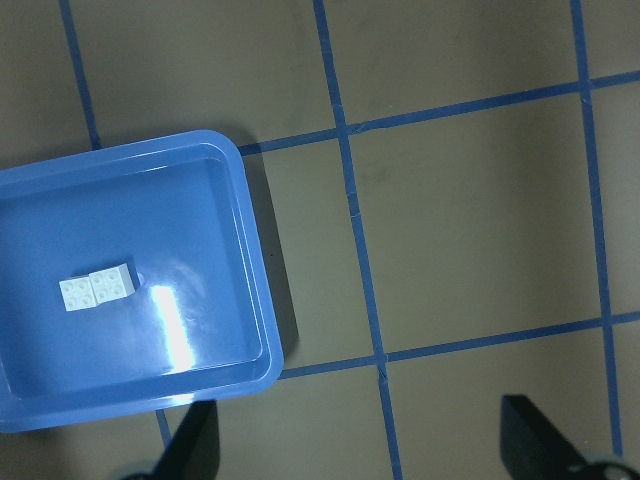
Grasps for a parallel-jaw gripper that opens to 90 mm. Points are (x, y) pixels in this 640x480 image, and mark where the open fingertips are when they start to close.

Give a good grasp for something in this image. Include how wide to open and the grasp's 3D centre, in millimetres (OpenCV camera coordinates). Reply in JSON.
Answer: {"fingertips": [[91, 261], [108, 311]], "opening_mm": 55, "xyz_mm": [-231, 48, 483]}

